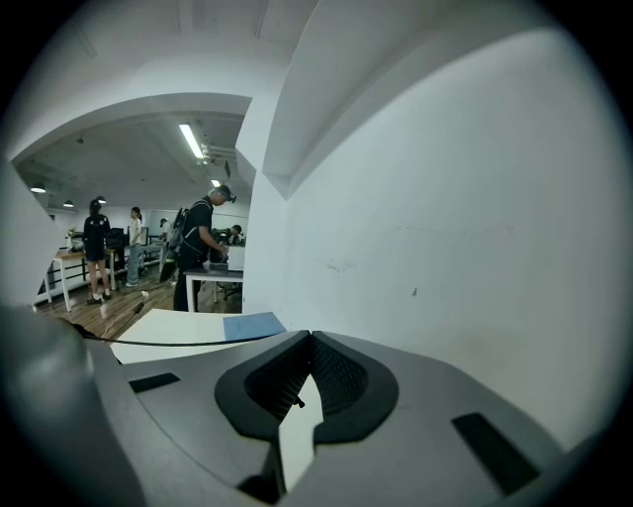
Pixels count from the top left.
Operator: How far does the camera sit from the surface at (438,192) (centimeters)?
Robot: 11.3
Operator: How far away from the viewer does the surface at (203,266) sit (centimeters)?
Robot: 141.8
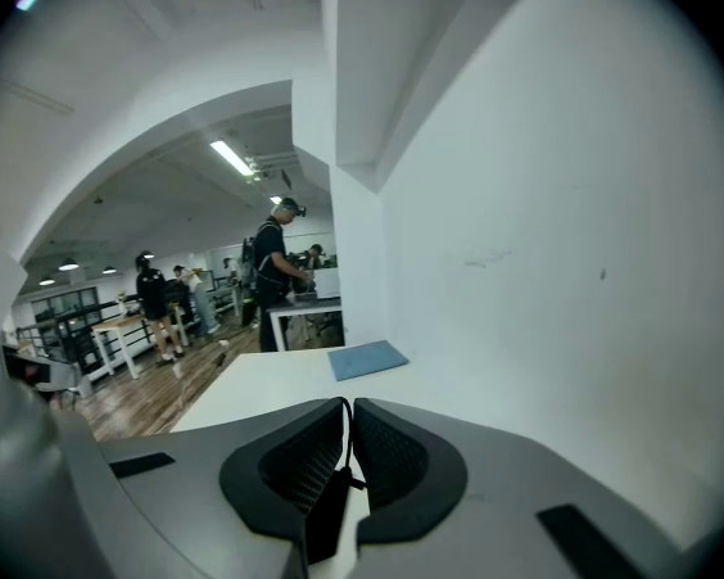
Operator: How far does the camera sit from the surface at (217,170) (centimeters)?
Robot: 281.2
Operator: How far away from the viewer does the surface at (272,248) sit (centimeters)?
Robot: 147.8
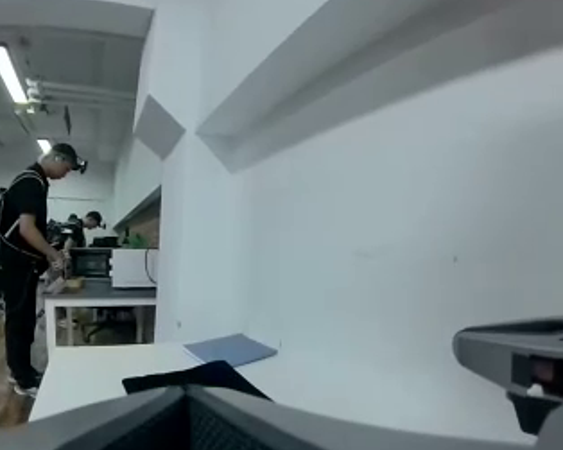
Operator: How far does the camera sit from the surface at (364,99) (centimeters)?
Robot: 57.7
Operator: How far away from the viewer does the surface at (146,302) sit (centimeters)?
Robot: 129.2
